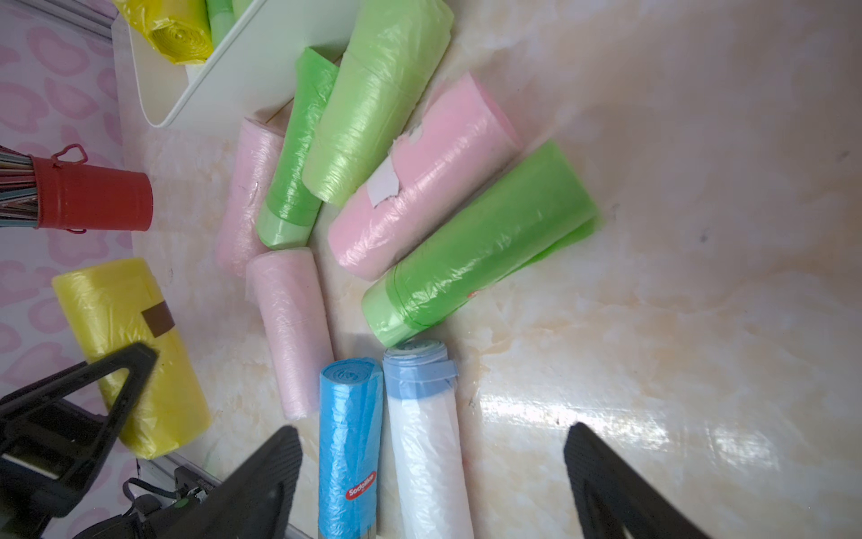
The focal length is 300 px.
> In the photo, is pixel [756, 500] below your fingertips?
yes
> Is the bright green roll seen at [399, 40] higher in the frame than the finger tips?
yes
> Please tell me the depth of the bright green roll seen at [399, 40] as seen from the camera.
6.8 inches
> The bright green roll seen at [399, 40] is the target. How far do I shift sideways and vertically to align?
left by 0.7 inches, then up by 4.8 inches
